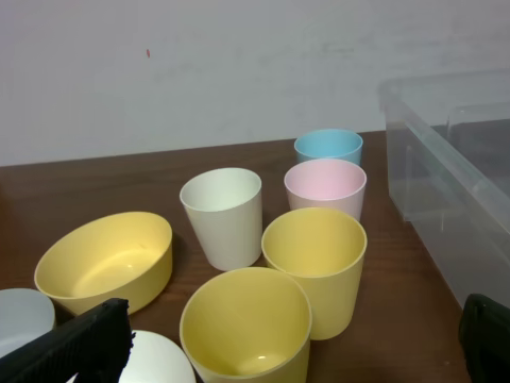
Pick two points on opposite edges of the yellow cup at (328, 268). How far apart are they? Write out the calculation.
Actual size ≈ 8.9 cm
Opposite edges: (294, 211), (353, 310)
Size in the image = √((353 - 294)² + (310 - 211)²) = 115 px
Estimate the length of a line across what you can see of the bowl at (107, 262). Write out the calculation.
Actual size ≈ 11.7 cm
Opposite edges: (38, 264), (171, 261)
Size in the image = √((171 - 38)² + (264 - 261)²) = 133 px
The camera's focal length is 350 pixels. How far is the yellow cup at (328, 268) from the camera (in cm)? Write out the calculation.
Depth = focal length · actual size / size in the image = 350 · 8.9 / 115 = 27.1 cm
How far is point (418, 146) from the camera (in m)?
0.313
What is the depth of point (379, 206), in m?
0.418
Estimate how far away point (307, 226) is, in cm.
28.8
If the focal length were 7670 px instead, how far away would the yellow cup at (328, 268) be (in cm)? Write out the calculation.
Depth = focal length · actual size / size in the image = 7670 · 8.9 / 115 = 593.6 cm
